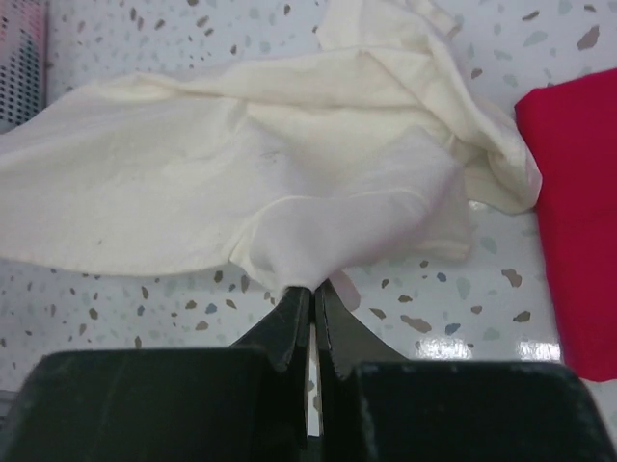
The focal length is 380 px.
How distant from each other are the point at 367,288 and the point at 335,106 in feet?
0.61

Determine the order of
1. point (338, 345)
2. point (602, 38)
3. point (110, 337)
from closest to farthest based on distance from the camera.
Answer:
1. point (338, 345)
2. point (602, 38)
3. point (110, 337)

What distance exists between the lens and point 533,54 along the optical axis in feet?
1.12

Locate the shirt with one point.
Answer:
[242, 184]

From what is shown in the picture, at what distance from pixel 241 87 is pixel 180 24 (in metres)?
0.23

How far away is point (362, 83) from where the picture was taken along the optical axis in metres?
0.34

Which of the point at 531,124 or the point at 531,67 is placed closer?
the point at 531,124

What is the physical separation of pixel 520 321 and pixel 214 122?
0.34 m

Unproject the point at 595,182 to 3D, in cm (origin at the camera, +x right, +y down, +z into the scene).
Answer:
(21.7, -4.2, 29.1)

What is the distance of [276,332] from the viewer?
88 millimetres

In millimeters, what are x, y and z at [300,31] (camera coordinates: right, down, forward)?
(-19, -240, 439)

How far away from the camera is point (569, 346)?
306mm

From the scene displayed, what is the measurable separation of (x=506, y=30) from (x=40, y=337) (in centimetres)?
76.2

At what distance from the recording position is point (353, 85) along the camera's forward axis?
0.34m

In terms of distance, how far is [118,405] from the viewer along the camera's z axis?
31mm

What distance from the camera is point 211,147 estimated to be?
0.38 m

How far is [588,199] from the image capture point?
29.3cm

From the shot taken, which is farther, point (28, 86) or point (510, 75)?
point (28, 86)
